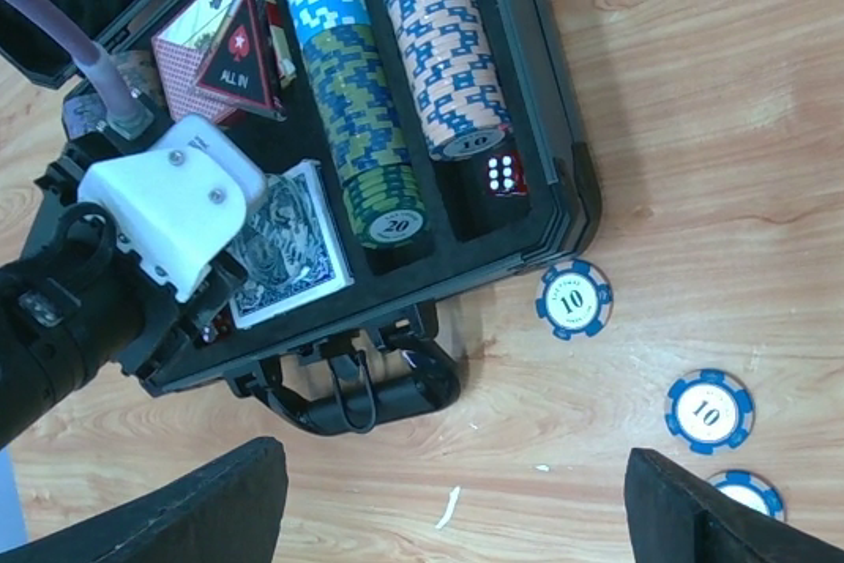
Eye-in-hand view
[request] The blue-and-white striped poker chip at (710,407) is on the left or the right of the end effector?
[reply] right
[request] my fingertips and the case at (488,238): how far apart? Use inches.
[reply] 6.6
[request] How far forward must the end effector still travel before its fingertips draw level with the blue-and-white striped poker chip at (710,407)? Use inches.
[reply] 4.1
